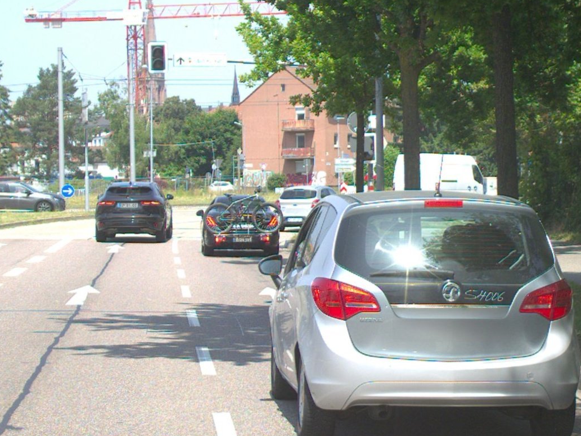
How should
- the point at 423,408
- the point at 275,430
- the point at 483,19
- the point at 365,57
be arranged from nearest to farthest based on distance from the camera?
the point at 423,408 → the point at 275,430 → the point at 483,19 → the point at 365,57

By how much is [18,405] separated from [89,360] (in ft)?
13.0

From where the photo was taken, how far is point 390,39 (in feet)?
126

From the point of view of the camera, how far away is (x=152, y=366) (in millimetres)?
17322

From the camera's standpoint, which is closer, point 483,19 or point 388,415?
point 388,415

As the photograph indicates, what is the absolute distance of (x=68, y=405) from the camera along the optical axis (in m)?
14.1

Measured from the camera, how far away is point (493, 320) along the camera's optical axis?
10890mm

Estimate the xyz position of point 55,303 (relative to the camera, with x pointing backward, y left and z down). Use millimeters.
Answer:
(-25883, 3150, 1137)

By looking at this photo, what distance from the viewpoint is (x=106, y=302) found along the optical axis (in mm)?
26138

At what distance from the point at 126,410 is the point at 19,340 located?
20.7 feet

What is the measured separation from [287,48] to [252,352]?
1188 inches

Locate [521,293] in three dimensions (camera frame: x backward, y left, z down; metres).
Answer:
(-10.91, -1.31, 0.42)

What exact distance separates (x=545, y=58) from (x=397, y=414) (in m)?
19.7

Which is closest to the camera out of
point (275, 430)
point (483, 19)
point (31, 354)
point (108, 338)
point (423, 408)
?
point (423, 408)

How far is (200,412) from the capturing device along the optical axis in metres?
13.8

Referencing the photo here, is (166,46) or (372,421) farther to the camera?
(166,46)

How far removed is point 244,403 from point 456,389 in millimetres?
3856

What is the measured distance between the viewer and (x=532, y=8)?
29.4 m

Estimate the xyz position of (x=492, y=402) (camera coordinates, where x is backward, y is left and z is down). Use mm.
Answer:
(-10824, -1134, 1031)

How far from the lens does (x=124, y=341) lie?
65.8ft

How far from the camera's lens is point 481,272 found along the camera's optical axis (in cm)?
1095

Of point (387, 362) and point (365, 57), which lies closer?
point (387, 362)

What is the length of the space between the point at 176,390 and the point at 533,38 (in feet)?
51.2
